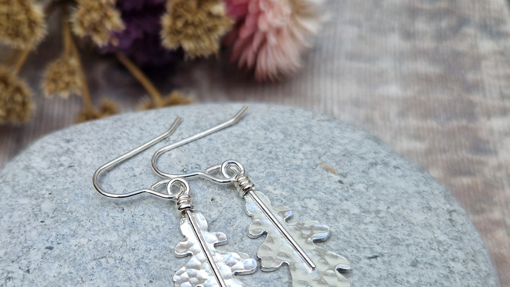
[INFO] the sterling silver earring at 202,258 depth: 0.141 metres
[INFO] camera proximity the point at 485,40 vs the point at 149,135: the point at 149,135
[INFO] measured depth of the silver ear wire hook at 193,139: 0.161 metres
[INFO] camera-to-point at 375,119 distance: 0.203 metres
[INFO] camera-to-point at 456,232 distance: 0.147 metres
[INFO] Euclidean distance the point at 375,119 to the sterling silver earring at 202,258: 0.077 metres
